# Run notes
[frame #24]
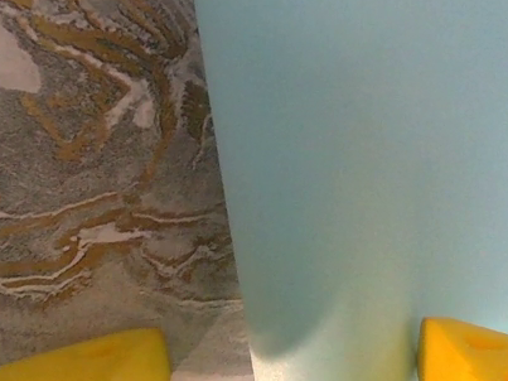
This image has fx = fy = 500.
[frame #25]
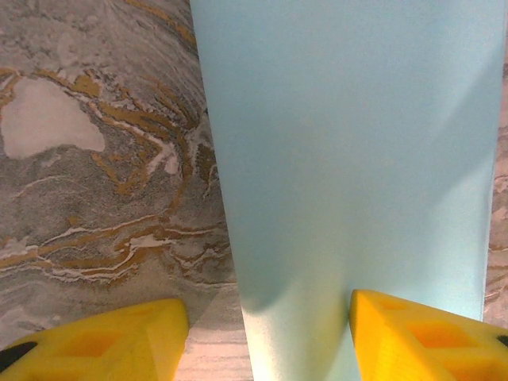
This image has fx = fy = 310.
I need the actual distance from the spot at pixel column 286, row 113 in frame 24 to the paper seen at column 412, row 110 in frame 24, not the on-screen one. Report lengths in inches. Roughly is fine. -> 1 inch
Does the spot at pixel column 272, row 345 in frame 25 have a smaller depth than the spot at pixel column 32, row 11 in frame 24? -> nope
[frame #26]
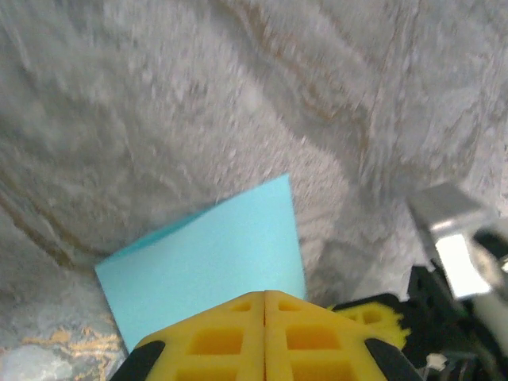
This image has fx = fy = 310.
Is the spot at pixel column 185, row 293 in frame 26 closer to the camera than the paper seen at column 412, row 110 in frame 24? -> nope
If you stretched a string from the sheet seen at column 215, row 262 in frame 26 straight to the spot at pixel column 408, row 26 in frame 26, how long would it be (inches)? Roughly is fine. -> 9 inches
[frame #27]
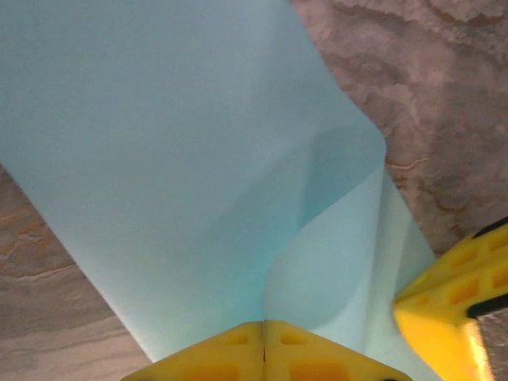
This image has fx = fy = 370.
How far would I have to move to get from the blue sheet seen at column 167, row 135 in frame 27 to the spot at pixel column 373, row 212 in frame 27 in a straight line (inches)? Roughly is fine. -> 3 inches
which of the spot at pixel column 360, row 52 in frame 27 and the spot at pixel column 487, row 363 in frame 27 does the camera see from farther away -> the spot at pixel column 360, row 52 in frame 27
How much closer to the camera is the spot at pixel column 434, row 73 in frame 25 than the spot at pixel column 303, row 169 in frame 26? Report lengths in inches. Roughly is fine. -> 3 inches
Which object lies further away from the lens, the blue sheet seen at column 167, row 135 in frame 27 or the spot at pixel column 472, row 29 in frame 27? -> the spot at pixel column 472, row 29 in frame 27
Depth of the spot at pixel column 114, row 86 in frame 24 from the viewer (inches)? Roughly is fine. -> 3 inches
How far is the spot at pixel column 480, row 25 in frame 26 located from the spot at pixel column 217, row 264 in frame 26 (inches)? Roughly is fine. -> 15 inches
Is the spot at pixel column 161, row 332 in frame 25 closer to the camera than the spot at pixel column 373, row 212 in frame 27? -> yep
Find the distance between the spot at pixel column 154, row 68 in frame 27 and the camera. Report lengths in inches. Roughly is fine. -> 4 inches
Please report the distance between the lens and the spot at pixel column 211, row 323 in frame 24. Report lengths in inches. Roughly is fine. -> 4 inches
